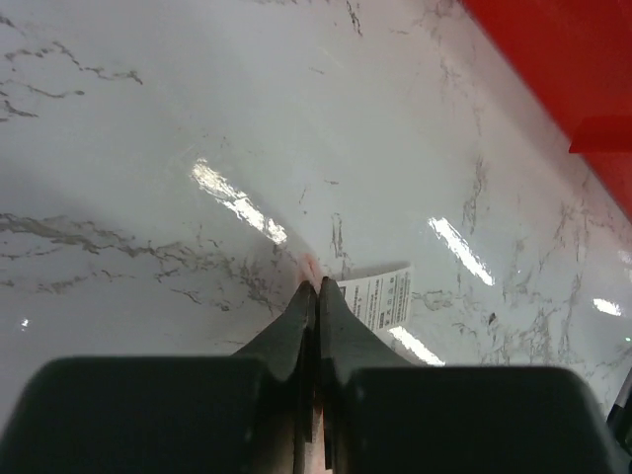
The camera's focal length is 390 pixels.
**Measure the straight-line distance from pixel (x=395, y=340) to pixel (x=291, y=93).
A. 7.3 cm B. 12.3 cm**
B

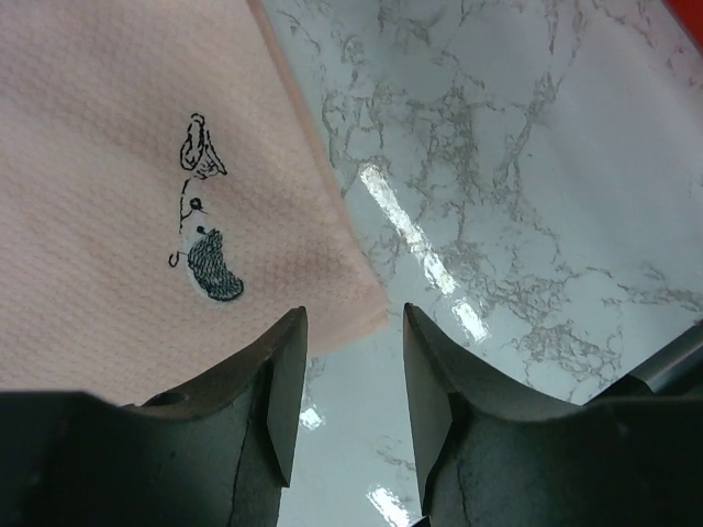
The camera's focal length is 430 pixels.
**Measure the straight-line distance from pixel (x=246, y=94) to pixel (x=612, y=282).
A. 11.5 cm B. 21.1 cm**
B

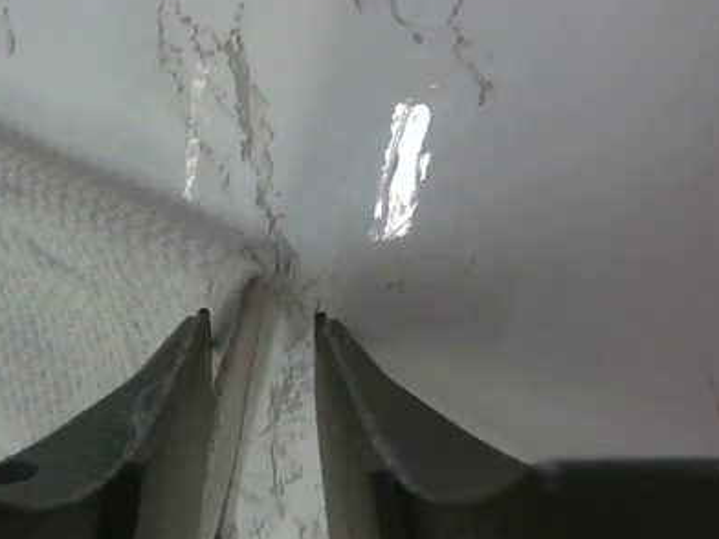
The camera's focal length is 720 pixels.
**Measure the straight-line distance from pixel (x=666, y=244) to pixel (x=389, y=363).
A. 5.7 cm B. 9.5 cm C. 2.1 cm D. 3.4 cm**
A

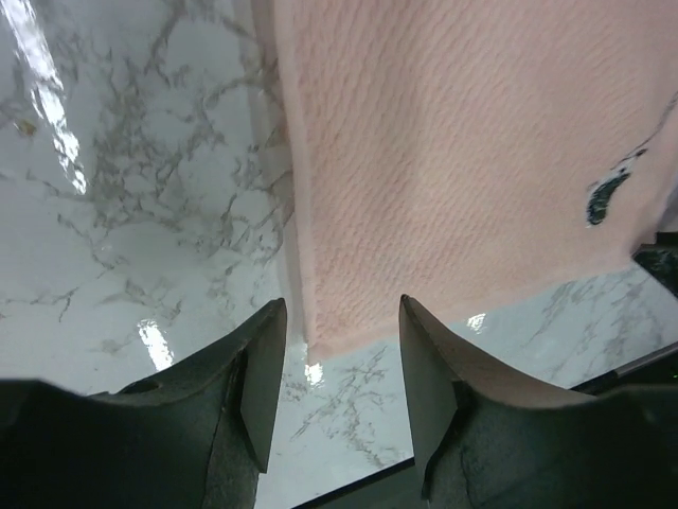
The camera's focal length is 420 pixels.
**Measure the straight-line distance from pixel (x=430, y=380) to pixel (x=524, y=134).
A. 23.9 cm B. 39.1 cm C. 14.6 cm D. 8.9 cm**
C

